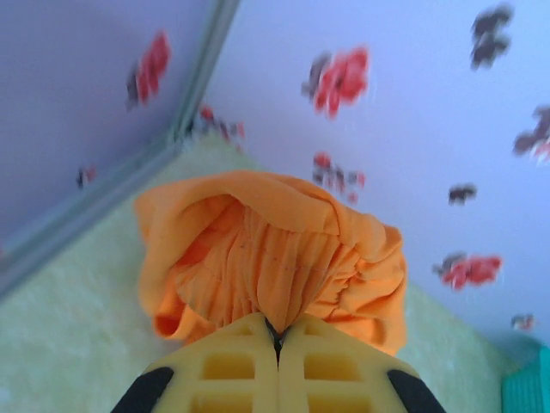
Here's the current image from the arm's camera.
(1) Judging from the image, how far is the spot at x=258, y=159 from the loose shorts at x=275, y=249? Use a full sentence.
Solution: Between the spot at x=258, y=159 and the loose shorts at x=275, y=249, the distance is 59.3 centimetres.
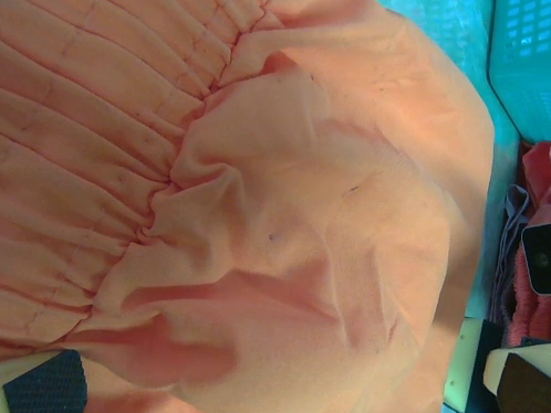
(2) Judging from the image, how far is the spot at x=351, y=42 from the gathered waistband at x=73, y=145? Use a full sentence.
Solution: Between the spot at x=351, y=42 and the gathered waistband at x=73, y=145, the distance is 10.2 centimetres.
